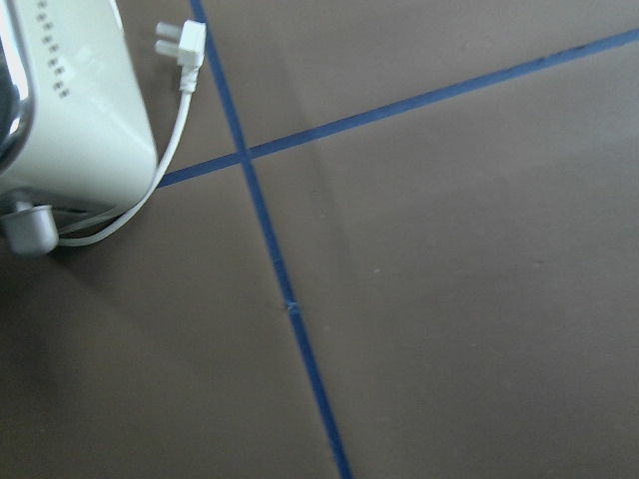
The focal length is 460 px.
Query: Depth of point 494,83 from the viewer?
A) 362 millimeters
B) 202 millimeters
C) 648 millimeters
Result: A
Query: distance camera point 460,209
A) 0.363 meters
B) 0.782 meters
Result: A
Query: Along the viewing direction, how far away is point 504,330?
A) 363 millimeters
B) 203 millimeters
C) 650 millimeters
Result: A
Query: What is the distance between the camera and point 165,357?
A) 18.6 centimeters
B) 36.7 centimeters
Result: B
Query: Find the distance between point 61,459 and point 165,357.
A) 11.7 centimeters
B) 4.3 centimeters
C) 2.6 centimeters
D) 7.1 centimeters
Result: A
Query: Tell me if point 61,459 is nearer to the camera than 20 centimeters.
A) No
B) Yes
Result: A
